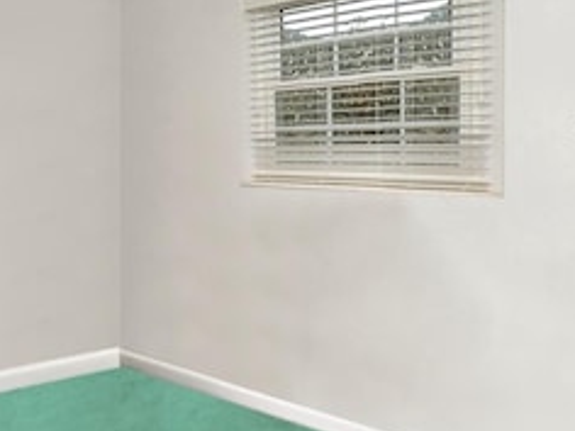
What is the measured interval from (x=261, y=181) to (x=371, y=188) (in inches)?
25.7

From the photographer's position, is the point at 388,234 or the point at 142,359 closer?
the point at 388,234

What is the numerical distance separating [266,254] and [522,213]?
4.24ft

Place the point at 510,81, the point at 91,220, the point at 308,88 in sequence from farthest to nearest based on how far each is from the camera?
1. the point at 91,220
2. the point at 308,88
3. the point at 510,81

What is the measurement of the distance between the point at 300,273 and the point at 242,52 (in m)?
1.10

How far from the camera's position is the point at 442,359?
11.1ft

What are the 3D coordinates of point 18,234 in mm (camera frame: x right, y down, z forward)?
(-1397, 103, 4294)

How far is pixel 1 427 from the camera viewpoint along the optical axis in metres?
3.68

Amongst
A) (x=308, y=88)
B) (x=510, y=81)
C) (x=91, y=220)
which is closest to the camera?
(x=510, y=81)

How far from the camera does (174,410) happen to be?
13.1ft

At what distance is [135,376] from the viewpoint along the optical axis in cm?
457

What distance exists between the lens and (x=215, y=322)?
4.27 m

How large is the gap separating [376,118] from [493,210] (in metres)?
0.70

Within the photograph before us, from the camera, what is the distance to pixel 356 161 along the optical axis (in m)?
3.75

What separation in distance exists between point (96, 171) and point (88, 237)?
0.37 meters

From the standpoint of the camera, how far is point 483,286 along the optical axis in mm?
3260

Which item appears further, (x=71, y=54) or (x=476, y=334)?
(x=71, y=54)

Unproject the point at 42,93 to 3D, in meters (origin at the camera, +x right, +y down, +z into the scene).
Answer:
(-1.30, -0.64, 4.35)

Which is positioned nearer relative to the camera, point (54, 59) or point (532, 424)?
point (532, 424)

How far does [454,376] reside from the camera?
3.36 metres

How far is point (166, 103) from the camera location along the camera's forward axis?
446cm

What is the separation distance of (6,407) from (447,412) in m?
2.00

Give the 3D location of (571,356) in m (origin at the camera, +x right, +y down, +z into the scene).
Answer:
(0.93, 0.46, 3.05)
